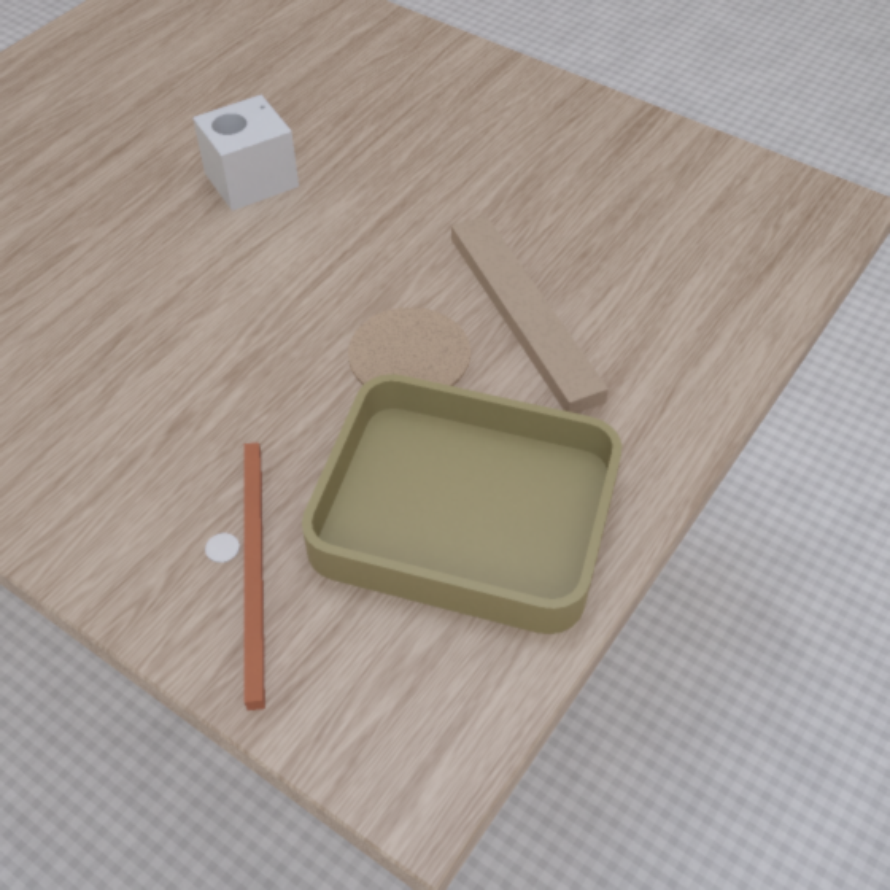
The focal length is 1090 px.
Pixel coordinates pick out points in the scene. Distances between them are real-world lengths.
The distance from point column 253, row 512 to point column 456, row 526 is 14.7 cm.
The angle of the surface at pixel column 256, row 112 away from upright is 90°.
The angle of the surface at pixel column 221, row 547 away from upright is 90°.
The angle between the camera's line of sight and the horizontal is 52°.
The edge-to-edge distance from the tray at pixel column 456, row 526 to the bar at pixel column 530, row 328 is 2.5 cm.
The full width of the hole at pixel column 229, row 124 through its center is 3.2 cm.
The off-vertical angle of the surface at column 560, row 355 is 90°.
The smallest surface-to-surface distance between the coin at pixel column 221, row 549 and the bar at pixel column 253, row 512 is 0.5 cm.
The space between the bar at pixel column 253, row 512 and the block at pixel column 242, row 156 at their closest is 28.5 cm.
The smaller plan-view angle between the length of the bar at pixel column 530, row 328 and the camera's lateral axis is 66°.
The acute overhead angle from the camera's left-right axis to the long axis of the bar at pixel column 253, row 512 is 83°.
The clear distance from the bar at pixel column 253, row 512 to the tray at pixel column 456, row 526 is 3.1 cm.
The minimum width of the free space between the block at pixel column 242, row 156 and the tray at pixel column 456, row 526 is 27.5 cm.
